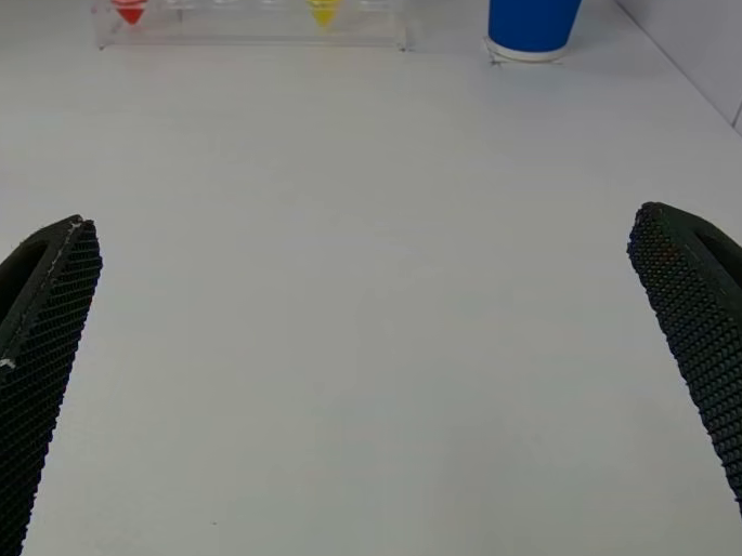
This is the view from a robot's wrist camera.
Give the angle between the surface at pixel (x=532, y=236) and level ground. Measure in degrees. 0 deg
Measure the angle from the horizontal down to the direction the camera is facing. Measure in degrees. 40 deg
